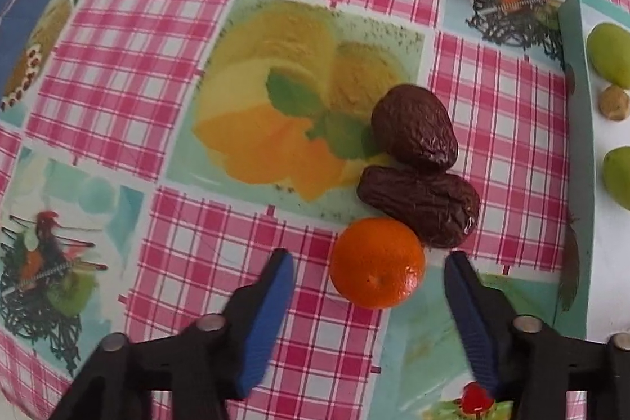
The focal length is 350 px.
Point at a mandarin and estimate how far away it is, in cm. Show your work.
Position in the image: (377, 262)
Edge pixels: (346, 299), (407, 226)
Span in the image = sqrt((407 - 346)^2 + (299 - 226)^2) = 95 px
True span: about 3.8 cm
Distance = focal length * true span / span in the image = 350 * 3.8 / 95 = 14.0 cm
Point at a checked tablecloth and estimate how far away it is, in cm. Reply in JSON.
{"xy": [145, 40], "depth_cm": 16.6}
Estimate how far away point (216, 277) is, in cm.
14.6
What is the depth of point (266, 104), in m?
0.168
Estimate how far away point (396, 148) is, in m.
0.150
